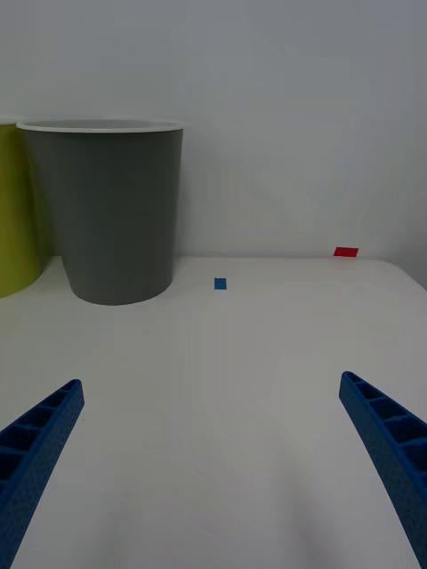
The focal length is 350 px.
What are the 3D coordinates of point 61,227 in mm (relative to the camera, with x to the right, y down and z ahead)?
(-194, -79, 456)

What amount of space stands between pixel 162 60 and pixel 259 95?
0.15 m

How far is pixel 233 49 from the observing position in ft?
1.60

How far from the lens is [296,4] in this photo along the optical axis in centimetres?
45.3

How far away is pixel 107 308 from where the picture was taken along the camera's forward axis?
0.49 m

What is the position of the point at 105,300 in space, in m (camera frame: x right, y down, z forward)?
(-0.148, 0.018, 0.496)

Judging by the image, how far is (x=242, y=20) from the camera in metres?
0.47

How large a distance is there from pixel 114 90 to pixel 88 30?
8.0 centimetres

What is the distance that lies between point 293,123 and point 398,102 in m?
0.15

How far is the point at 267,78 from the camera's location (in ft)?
1.65

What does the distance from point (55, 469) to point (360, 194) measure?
56.2 cm

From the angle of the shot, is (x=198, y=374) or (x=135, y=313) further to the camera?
(x=135, y=313)

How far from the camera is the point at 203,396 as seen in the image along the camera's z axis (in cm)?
34.9

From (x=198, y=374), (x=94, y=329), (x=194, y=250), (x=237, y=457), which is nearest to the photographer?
(x=237, y=457)

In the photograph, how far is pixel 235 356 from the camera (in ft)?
1.32

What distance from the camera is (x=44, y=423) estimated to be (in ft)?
0.43

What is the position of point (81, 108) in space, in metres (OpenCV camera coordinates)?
(-0.202, -0.283, 0.545)

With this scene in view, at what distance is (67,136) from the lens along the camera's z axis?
38.0 cm

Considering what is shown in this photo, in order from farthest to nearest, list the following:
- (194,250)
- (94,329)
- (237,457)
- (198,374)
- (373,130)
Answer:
(194,250) > (373,130) > (94,329) > (198,374) > (237,457)

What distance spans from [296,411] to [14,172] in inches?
18.95

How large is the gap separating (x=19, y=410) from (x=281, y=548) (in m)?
0.27

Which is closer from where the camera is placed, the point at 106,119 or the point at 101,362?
the point at 101,362

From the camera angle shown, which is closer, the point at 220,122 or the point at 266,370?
the point at 266,370
